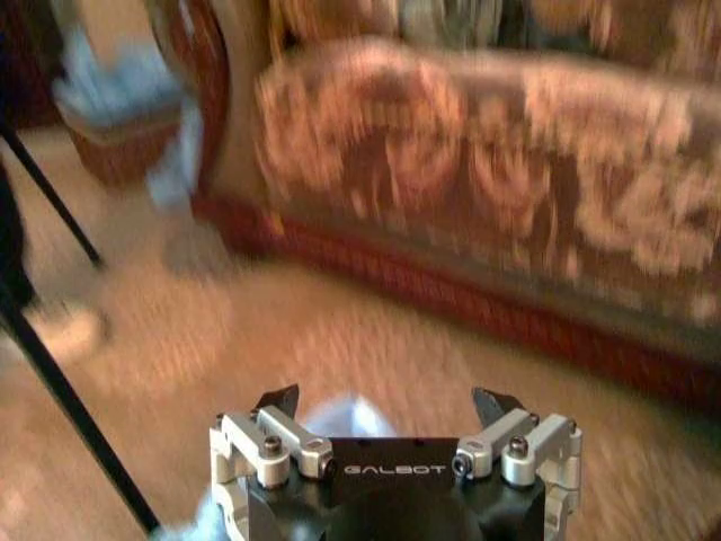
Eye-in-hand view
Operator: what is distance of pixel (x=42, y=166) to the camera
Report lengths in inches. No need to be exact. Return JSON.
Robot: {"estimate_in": 59}
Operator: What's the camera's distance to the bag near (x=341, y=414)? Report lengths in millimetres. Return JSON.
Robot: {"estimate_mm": 457}
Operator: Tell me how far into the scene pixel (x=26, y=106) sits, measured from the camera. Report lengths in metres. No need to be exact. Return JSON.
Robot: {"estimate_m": 1.63}
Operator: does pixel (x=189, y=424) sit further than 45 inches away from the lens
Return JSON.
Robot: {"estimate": false}
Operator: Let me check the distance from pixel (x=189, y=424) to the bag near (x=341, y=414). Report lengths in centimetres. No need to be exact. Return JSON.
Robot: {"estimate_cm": 46}
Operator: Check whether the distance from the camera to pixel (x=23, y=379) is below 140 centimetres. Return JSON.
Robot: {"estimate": true}
